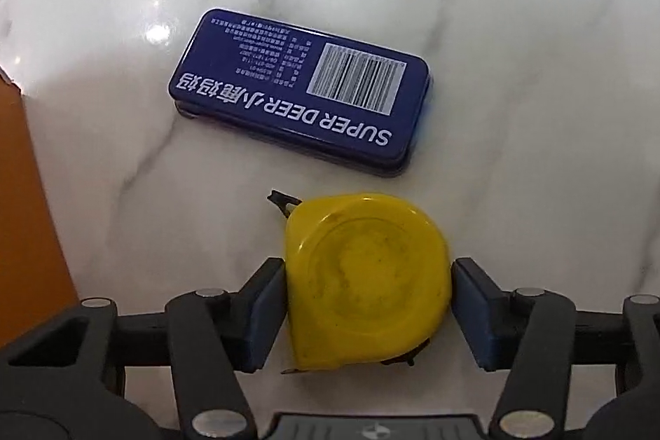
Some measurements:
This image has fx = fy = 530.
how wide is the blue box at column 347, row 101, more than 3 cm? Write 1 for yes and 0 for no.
1

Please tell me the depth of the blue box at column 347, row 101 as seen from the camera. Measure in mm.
Roughly 172 mm from the viewpoint.

